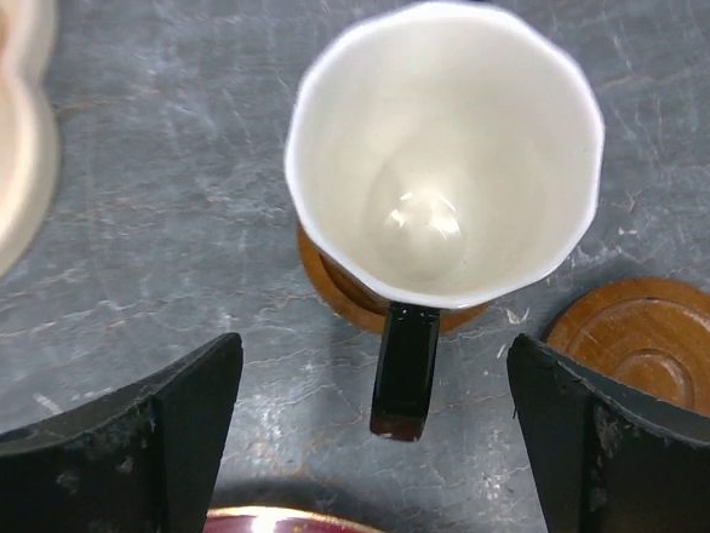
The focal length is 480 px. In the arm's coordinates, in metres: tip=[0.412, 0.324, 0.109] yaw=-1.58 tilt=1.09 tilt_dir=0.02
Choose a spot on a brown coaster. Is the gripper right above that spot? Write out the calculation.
Brown coaster: at (657, 336)
Where the gripper would land: (372, 346)
Gap right in the image ~ 0.131 m
Gap up in the image ~ 0.010 m
Image right, in the arm's axes = (cos(yaw), sin(yaw)) = (cos(-1.58), sin(-1.58)) = (-0.009, -1.000)
Image up, in the arm's axes = (-sin(yaw), cos(yaw)) = (1.000, -0.009)
Move = gap right * image right + gap up * image up = 0.131 * (-0.009, -1.000) + 0.010 * (1.000, -0.009) = (0.009, -0.131) m
New position = tip + move = (0.412, 0.324) + (0.009, -0.131) = (0.421, 0.193) m
Length of the move = sqrt(0.009**2 + (-0.131)**2) = 0.131 m
Lined up (within 0.02 m)? 0.131 >= 0.02, so no
